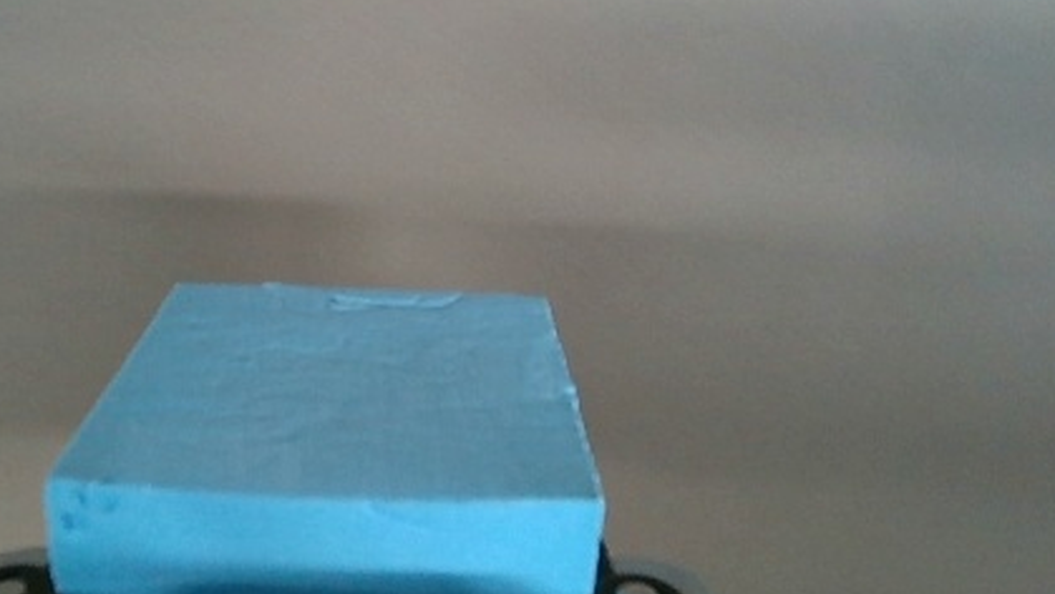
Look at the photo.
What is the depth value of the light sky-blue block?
12.0 centimetres
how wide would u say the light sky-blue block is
6.2 centimetres
